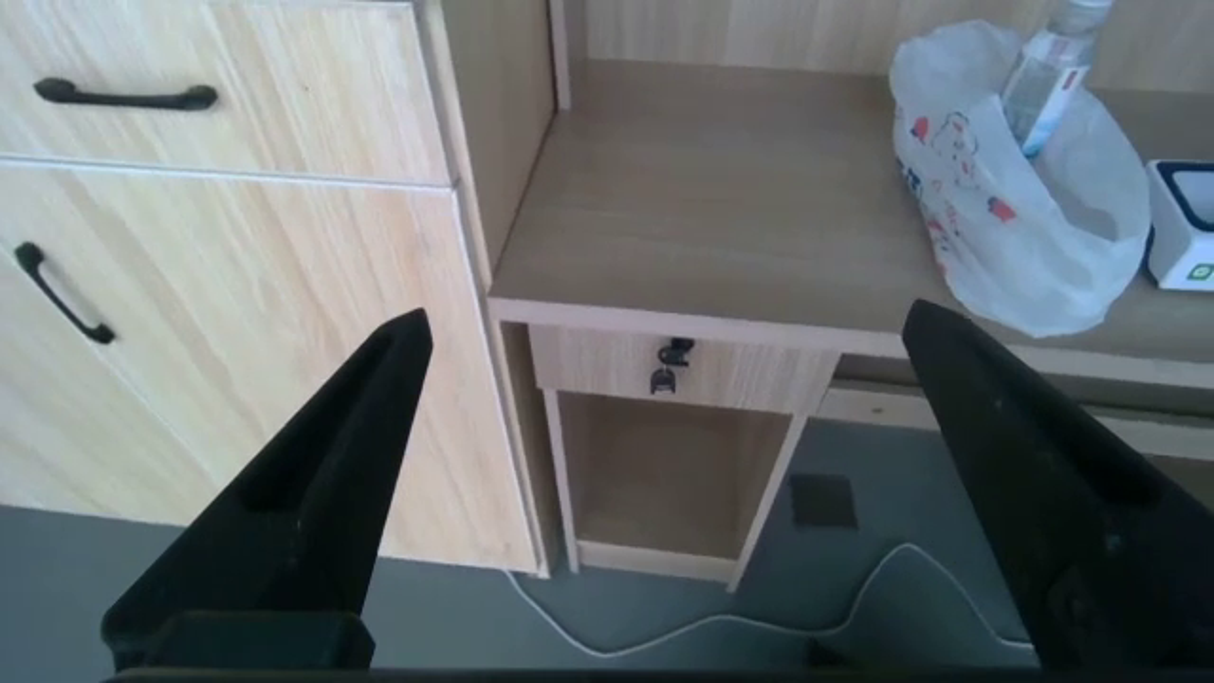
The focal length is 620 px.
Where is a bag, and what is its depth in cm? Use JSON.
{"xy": [1038, 226], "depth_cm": 45.6}
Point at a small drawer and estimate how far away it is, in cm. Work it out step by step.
Location: (740, 376)
Edges: (533, 356), (823, 383)
Span in the image = √((823 − 533)² + (383 − 356)²) = 291 px
Physical span ≈ 28.7 cm
Depth = focal length × physical span ÷ span in the image = 620 × 28.7 ÷ 291 = 61.1 cm
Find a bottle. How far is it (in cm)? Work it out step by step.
Location: (1051, 67)
Edges: (1021, 51), (1080, 84)
Span in the image = √((1080 − 1021)² + (84 − 51)²) = 68 px
Physical span ≈ 5.7 cm
Depth = focal length × physical span ÷ span in the image = 620 × 5.7 ÷ 68 = 52.0 cm
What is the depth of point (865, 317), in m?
0.53
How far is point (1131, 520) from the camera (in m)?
0.07
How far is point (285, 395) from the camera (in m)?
0.74
